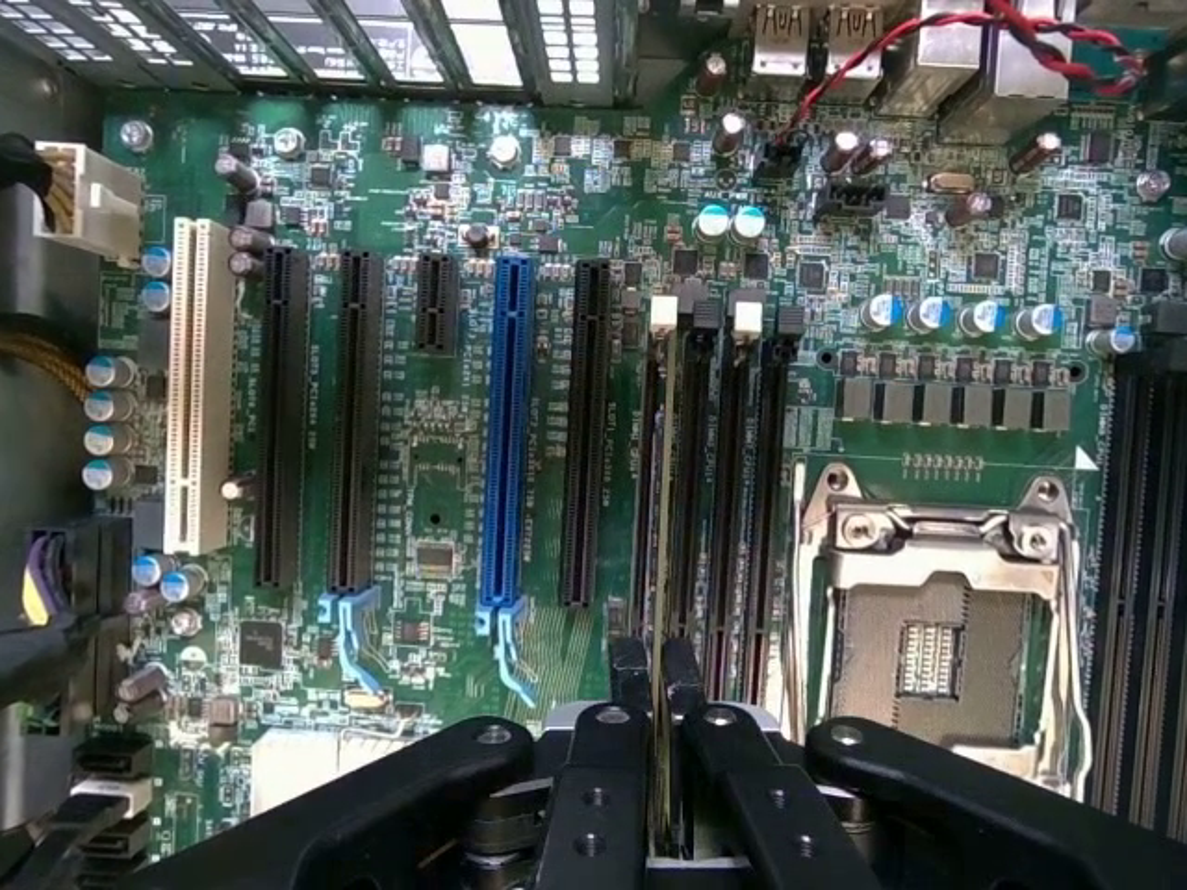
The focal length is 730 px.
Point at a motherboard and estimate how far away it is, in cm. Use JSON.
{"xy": [579, 381], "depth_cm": 19.0}
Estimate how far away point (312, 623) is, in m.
0.202
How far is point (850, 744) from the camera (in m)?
0.103
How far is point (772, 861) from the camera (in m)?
0.073
